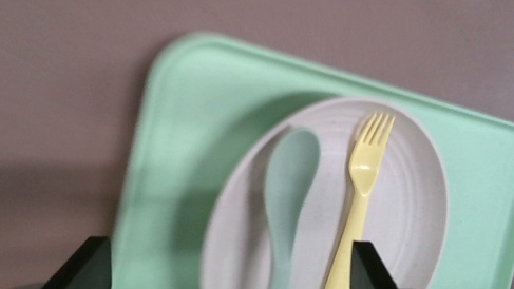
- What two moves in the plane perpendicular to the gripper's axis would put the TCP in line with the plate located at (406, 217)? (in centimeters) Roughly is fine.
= right 13 / down 4
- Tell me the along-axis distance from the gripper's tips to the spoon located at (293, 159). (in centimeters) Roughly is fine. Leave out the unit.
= 9
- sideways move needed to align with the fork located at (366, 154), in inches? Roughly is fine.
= right 3
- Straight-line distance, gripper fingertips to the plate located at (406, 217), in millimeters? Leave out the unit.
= 201
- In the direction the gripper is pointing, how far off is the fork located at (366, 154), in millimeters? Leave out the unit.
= 127
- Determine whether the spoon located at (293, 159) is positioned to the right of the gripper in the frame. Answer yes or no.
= Yes
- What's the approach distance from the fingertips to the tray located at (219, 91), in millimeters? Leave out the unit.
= 88
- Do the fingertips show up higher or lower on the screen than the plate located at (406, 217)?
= Lower
